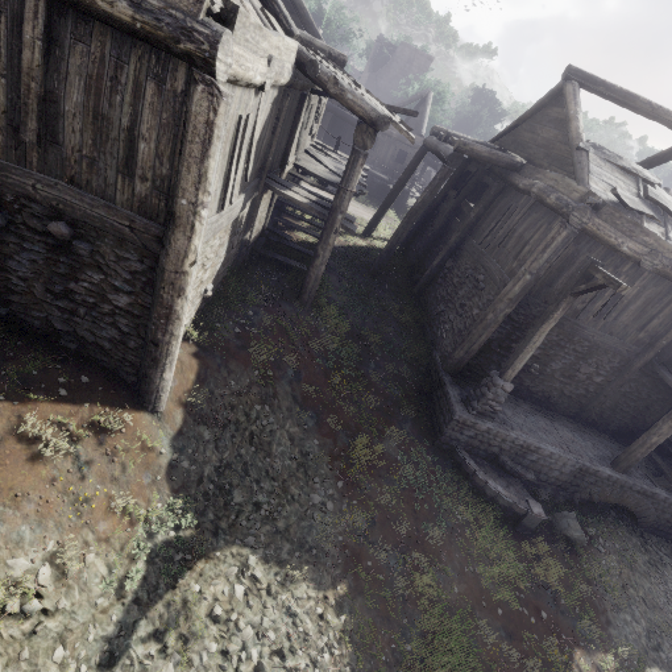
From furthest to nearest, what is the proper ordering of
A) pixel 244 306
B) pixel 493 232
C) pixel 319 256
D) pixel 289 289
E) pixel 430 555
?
pixel 493 232, pixel 289 289, pixel 319 256, pixel 244 306, pixel 430 555

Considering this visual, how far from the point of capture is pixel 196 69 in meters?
5.11

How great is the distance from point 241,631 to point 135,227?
6416 mm

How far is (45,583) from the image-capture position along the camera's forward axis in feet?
16.6

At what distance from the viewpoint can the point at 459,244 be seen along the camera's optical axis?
16.0 m

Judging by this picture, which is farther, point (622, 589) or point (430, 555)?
point (622, 589)

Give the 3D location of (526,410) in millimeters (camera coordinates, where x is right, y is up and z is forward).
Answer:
(6005, -2372, 13424)

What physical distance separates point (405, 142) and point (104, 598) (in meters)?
31.3

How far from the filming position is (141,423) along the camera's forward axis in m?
7.00

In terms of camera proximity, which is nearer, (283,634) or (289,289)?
(283,634)

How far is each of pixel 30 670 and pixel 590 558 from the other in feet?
40.5

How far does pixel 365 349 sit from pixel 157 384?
24.5ft

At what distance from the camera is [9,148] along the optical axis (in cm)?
554

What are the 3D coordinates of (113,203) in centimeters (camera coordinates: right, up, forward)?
(-308, 183, 582)

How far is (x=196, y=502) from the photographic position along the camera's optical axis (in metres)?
7.56

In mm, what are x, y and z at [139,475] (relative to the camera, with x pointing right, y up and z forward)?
(-3202, -2264, 6728)

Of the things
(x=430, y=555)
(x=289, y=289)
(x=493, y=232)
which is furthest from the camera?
(x=493, y=232)

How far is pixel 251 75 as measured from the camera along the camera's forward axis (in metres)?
6.26

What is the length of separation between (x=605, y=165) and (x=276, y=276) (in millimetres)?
9724

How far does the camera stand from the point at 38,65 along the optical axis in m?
5.03

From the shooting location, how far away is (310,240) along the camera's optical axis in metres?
17.1

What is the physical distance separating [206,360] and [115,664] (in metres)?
4.88

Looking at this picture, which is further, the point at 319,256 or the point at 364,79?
the point at 364,79
